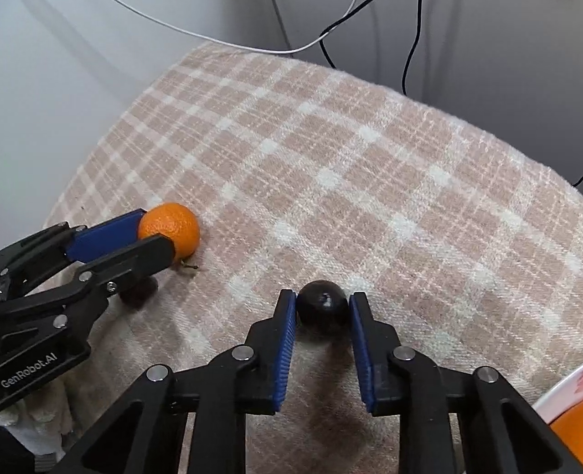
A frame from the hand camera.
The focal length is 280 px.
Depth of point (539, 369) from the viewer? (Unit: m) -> 0.085 m
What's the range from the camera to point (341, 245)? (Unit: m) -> 0.138 m
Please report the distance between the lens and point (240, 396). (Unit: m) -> 0.067 m
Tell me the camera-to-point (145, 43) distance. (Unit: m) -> 0.231 m
